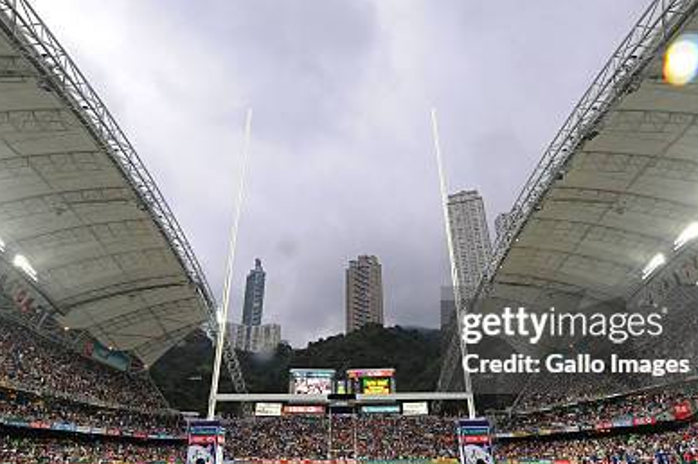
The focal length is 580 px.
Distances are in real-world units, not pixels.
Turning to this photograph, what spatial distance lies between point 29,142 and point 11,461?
90.0ft

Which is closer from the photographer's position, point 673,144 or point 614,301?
point 673,144

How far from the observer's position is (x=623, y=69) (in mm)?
27976

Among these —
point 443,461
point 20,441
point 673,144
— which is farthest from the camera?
point 443,461

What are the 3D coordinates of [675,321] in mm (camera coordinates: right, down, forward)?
(30201, 8201, 54261)

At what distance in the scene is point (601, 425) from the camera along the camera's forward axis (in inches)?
2312

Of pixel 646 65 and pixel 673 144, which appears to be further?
pixel 673 144

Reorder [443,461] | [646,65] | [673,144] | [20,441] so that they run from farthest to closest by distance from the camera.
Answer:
[443,461], [20,441], [673,144], [646,65]

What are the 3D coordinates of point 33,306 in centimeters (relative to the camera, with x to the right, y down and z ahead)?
(-3037, 714, 5552)

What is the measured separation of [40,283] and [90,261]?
581 centimetres

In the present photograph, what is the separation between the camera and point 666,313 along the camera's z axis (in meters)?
55.0

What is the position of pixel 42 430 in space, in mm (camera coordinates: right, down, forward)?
(-29330, 18954, 55473)

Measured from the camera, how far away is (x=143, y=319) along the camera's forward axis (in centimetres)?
6571

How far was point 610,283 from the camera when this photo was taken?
2201 inches

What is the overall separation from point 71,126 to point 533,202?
29909mm

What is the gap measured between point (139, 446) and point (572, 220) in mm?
57903

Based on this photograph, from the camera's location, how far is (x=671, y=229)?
44892 millimetres

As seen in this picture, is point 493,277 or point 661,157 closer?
point 661,157

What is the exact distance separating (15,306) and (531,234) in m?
47.1

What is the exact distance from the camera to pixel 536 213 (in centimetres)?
4360

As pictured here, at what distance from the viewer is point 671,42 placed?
25351 millimetres

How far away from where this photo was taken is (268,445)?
76120 millimetres

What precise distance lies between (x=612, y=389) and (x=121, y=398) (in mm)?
54895
